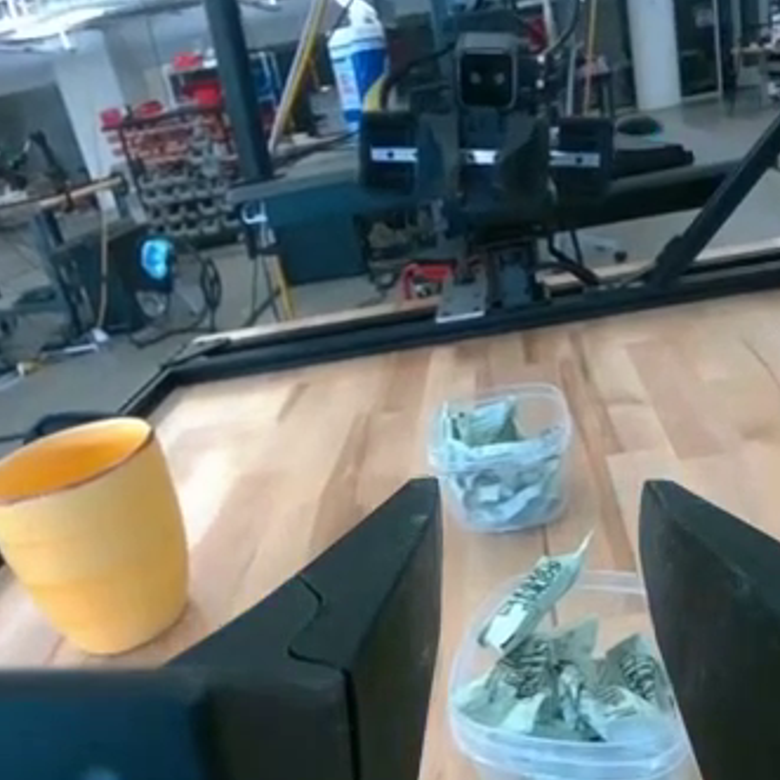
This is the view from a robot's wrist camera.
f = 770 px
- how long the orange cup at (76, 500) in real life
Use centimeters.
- Approximately 10.5 centimeters
